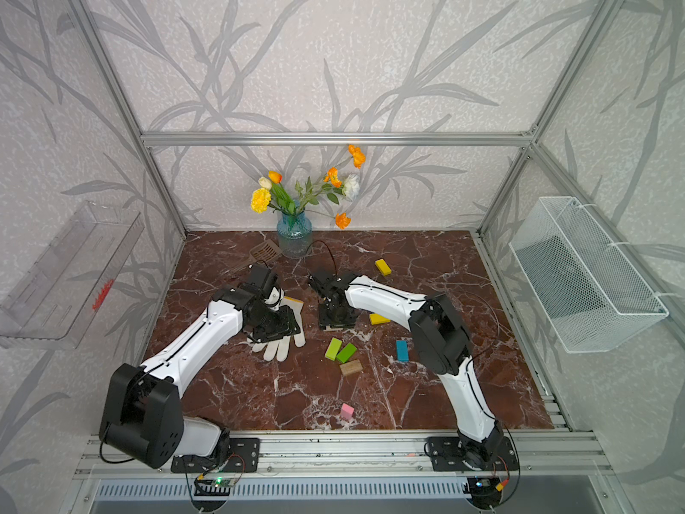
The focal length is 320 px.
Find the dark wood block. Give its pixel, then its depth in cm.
(353, 366), 88.2 cm
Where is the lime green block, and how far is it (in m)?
(335, 345), 0.925 m
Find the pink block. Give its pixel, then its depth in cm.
(346, 410), 76.8 cm
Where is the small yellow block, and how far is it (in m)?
(380, 263), 1.127 m
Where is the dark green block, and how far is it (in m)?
(346, 354), 0.907 m
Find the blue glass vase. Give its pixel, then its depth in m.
(299, 248), 1.168 m
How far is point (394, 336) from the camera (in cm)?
95.3
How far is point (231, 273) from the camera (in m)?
1.09
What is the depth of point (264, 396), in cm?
84.5
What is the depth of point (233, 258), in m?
1.15
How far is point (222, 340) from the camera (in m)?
0.55
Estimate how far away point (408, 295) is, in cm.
61.2
